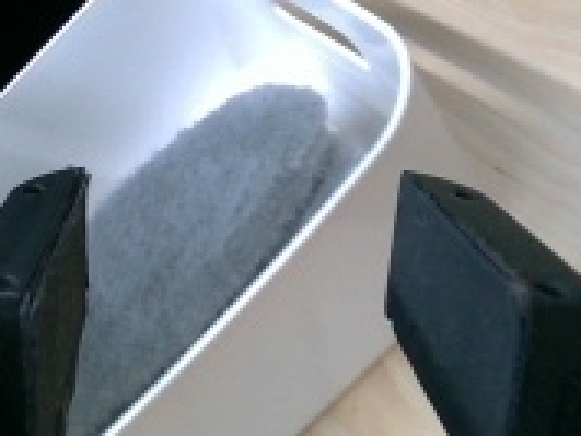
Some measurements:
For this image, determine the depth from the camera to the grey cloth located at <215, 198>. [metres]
Its depth is about 0.271 metres.

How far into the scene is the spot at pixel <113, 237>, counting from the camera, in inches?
That's 11.3 inches.

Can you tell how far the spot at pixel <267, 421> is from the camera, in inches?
9.8 inches from the camera.

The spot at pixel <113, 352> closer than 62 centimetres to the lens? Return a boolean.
true

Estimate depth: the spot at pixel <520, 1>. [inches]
Estimated at 12.9 inches.

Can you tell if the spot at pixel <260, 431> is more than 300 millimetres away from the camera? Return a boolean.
false

